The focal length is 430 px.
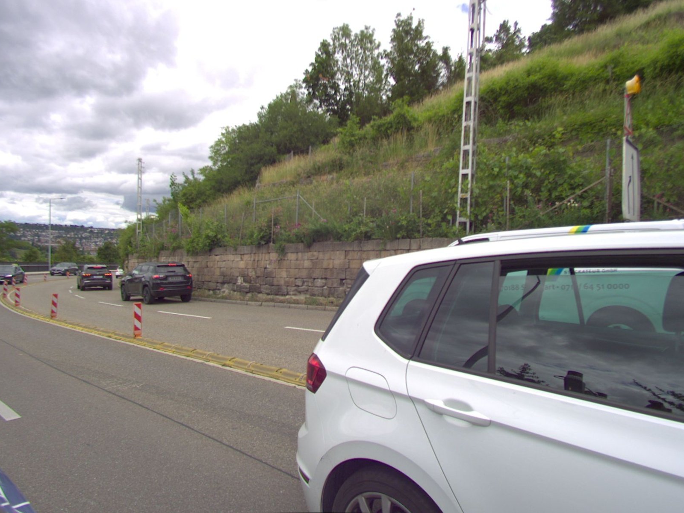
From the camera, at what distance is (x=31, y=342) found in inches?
313

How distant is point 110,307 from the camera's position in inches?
624

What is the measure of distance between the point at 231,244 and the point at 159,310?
3.79m

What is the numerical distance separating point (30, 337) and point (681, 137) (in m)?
16.3

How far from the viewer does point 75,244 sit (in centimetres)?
7193

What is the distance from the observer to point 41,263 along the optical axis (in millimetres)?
60534

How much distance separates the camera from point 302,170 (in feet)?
74.0

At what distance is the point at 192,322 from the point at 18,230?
65501 millimetres

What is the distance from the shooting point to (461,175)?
1189 centimetres

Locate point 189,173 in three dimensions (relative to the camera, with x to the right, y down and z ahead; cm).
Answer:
(-1334, -708, 3678)

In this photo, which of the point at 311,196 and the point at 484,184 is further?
the point at 311,196

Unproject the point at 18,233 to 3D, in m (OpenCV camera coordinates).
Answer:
(-46.72, -3.21, 59.74)

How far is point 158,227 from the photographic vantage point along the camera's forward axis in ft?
93.2

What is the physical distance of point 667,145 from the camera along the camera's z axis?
11.6 metres

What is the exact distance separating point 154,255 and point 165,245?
126 cm

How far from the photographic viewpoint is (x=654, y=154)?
388 inches

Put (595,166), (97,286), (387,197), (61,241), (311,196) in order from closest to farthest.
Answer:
(595,166), (387,197), (311,196), (97,286), (61,241)

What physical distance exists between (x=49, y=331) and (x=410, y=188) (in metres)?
10.2

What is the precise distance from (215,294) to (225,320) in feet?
23.0

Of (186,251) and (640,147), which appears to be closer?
(640,147)

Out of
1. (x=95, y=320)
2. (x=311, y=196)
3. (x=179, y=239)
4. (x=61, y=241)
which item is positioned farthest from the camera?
(x=61, y=241)

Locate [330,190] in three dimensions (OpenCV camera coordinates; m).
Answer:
(-0.50, -2.65, 17.68)

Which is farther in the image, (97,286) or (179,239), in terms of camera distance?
(97,286)
